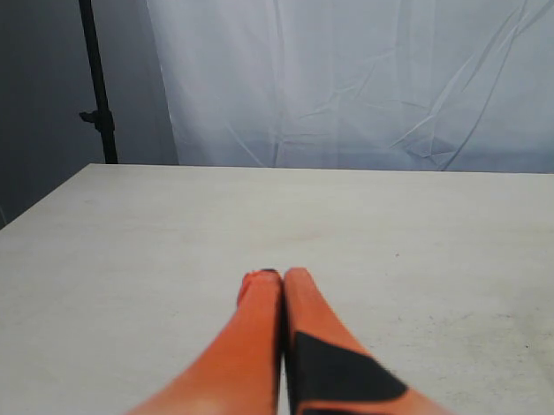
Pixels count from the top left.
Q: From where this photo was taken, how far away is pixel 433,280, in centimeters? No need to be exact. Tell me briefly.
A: Measured from the camera, pixel 433,280 is 44 centimeters away.
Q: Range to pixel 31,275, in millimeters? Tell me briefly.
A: From the lens, pixel 31,275 is about 462 millimeters away.
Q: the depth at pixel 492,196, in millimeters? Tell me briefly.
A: The depth of pixel 492,196 is 598 millimeters.
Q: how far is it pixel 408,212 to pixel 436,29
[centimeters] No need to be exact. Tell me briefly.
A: The distance from pixel 408,212 to pixel 436,29 is 29 centimeters.
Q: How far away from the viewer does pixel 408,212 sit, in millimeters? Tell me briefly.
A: The z-distance from the camera to pixel 408,212 is 561 millimeters.
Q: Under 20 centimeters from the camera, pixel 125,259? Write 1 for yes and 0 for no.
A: 0
